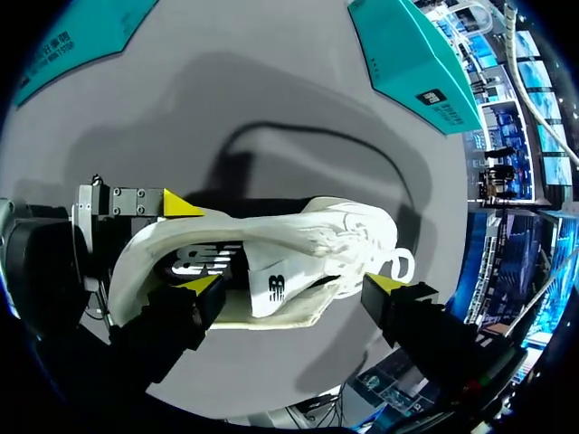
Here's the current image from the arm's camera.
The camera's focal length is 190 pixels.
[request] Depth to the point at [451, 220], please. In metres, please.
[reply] It's 0.433 metres away.
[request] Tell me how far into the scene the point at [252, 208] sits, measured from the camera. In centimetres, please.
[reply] About 19.8 centimetres.
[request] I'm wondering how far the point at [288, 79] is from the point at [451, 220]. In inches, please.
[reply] Looks like 22.6 inches.
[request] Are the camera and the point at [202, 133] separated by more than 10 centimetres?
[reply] yes
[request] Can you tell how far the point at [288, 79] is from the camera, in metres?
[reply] Maybe 0.208 metres.
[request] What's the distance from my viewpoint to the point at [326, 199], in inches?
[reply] Estimated at 8.8 inches.
